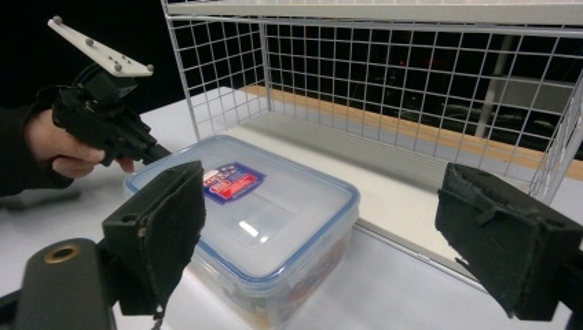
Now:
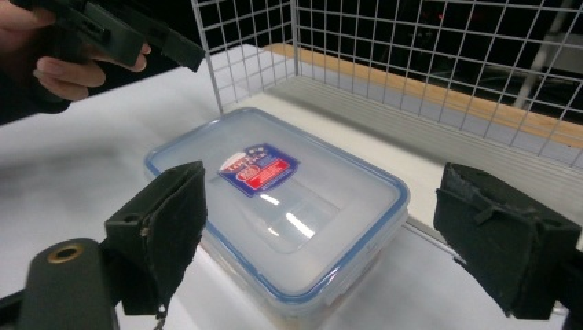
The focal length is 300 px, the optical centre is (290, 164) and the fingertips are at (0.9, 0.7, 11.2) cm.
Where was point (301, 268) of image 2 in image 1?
[264, 258]
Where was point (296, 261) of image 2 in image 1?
[260, 253]
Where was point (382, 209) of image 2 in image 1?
[336, 208]
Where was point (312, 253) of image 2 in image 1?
[274, 246]
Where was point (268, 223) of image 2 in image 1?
[237, 225]
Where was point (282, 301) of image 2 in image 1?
[248, 282]
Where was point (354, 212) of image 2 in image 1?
[311, 212]
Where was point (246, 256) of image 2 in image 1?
[217, 251]
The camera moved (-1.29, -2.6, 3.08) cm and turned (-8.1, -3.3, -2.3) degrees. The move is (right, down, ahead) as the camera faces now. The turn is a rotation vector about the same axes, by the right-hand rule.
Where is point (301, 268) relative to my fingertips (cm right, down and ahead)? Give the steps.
In image 1: (264, 258)
Lens distortion: small
Without the rotation = (264, 258) rotated by (8.1, 3.3, 2.3) degrees = (279, 212)
Shift in y = 212 - 268 = -56 px
Pixels from centre = 212 - 164 = 48 px
Depth = (focal length * move down - pixels from centre * move ahead) / shift = (300 * (-2.6) - 48 * 3.08) / (-56) = (-780 - 147.84) / (-56) = -927.84 / (-56) = 16.6 cm
Right of the camera = (x - centre x) * depth / focal length = (301 - 290) * 16.6 / 300 = 0.6 cm
Down from the camera = (y - centre y) * depth / focal length = (268 - 164) * 16.6 / 300 = 5.8 cm
Offset = (right, down, depth) - fingertips = (0.6, 5.8, 16.6) - (0.9, 0.7, 11.2) = (-0.3, 5.1, 5.4) cm
Would the fingertips close on that exact spot? no
